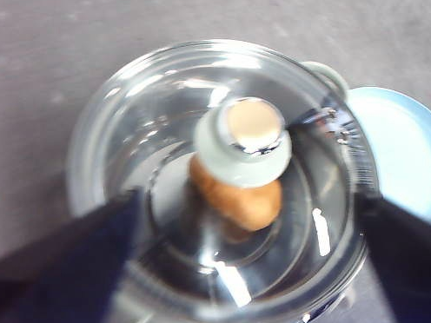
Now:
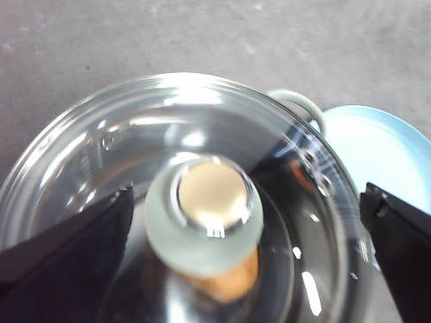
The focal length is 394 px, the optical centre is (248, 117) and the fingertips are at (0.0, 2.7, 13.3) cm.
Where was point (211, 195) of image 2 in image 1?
[251, 124]
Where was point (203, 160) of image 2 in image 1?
[247, 98]
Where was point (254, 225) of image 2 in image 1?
[283, 154]
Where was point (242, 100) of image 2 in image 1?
[278, 67]
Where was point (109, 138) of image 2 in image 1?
[163, 91]
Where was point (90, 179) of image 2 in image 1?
[146, 124]
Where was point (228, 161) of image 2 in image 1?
[266, 101]
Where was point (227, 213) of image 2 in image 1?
[263, 138]
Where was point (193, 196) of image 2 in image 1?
[237, 123]
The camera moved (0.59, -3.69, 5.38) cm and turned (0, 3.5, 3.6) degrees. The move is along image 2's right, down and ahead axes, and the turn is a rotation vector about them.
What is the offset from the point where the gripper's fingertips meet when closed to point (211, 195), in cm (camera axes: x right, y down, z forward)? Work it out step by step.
In image 1: (251, 124)
Lens distortion: small
Without the rotation = (251, 124) rotated by (0, -3.5, -3.6) degrees = (227, 125)
Shift in y = 125 − 195 = -70 px
Pixels from centre = 125 − 117 = 8 px
Depth = (focal length × move down − pixels from centre × move ahead) / shift = (394 × (-3.69) − 8 × 5.38) / (-70) = (-1453.86 − 43.04) / (-70) = -1496.9 / (-70) = 21.4 cm
Right of the camera = (x − centre x) × depth / focal length = (211 − 248) × 21.4 / 394 = -2.0 cm
Down from the camera = (y − centre y) × depth / focal length = (195 − 117) × 21.4 / 394 = 4.2 cm
Offset = (right, down, depth) − fingertips = (-2.0, 4.2, 21.4) − (0.0, 2.7, 13.3) = (-2.0, 1.5, 8.1) cm
If I closed now, would that point be between the fingertips? no
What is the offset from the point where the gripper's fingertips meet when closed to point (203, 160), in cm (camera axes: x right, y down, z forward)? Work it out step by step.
In image 1: (247, 98)
Lens distortion: small
Without the rotation = (247, 98) rotated by (0, -3.5, -3.6) degrees = (222, 99)
Shift in y = 99 − 160 = -61 px
Pixels from centre = 99 − 117 = -18 px
Depth = (focal length × move down − pixels from centre × move ahead) / shift = (394 × (-3.69) − (-18) × 5.38) / (-61) = (-1453.86 − (-96.84)) / (-61) = -1357.02 / (-61) = 22.2 cm
Right of the camera = (x − centre x) × depth / focal length = (203 − 248) × 22.2 / 394 = -2.5 cm
Down from the camera = (y − centre y) × depth / focal length = (160 − 117) × 22.2 / 394 = 2.4 cm
Offset = (right, down, depth) − fingertips = (-2.5, 2.4, 22.2) − (0.0, 2.7, 13.3) = (-2.5, -0.3, 8.9) cm
If I closed now, would that point be between the fingertips? no
